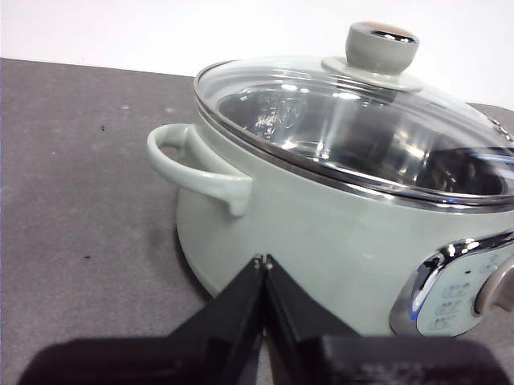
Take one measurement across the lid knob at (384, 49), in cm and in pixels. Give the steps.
True size ≈ 4.4 cm
Endpoints: (347, 40), (413, 56)
Size in pixels = √((413 − 347)² + (56 − 40)²) = 68 px
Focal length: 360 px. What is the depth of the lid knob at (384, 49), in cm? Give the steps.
Distance from the camera = focal length × true size / size in pixels = 360 × 4.4 / 68 = 23.3 cm
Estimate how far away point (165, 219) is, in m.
0.343
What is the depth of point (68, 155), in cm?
40.6
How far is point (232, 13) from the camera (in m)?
0.700
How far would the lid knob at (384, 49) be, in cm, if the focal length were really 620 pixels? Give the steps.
Distance from the camera = focal length × true size / size in pixels = 620 × 4.4 / 68 = 40.1 cm
